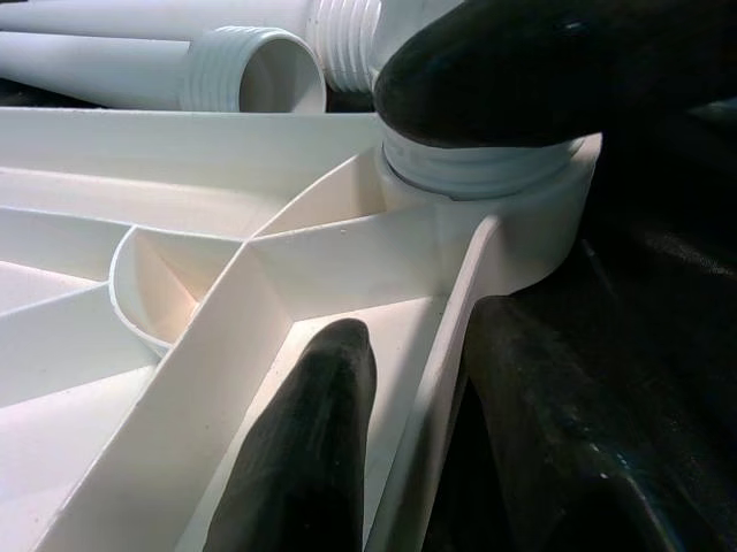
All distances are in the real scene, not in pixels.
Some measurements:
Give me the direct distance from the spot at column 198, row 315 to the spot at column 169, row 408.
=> About 22 mm.
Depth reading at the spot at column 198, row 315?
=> About 112 mm.
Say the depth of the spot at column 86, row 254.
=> About 161 mm.
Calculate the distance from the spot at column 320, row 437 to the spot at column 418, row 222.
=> About 67 mm.
